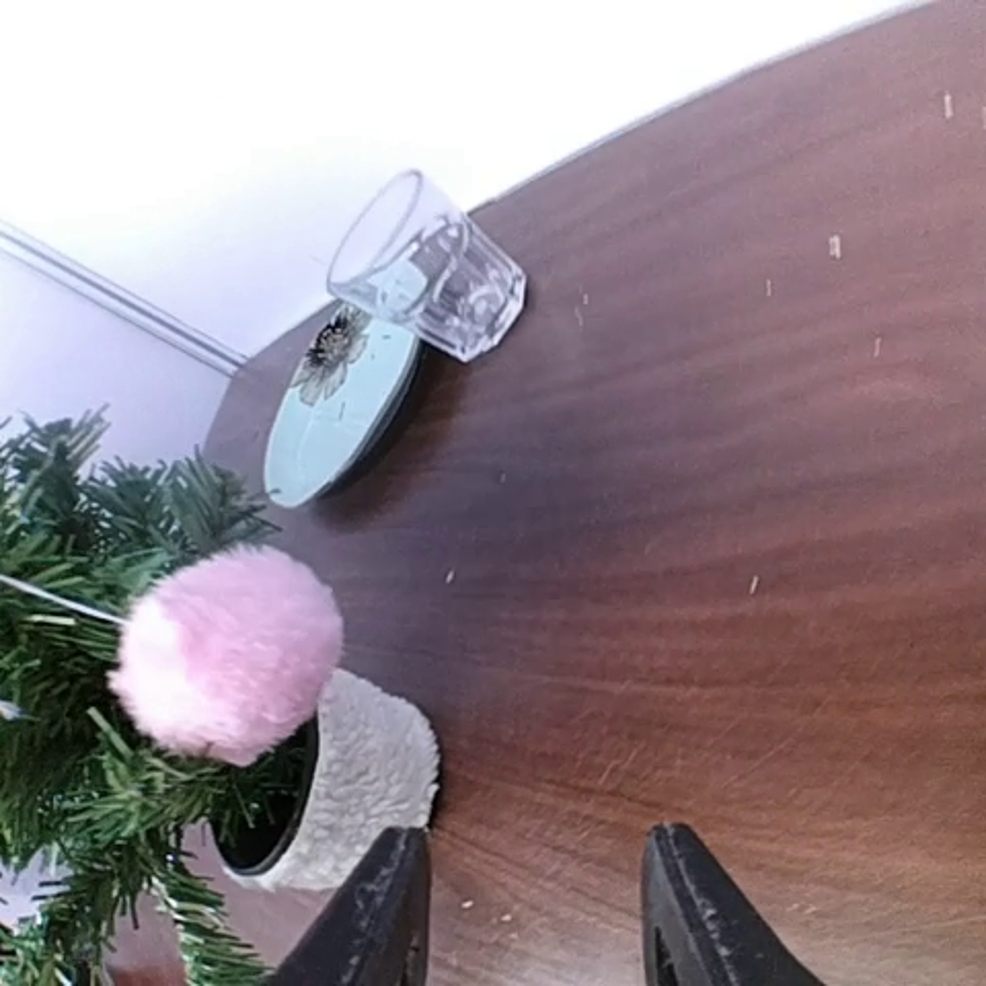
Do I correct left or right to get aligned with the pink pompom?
left
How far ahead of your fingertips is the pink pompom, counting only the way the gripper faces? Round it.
0.06 m
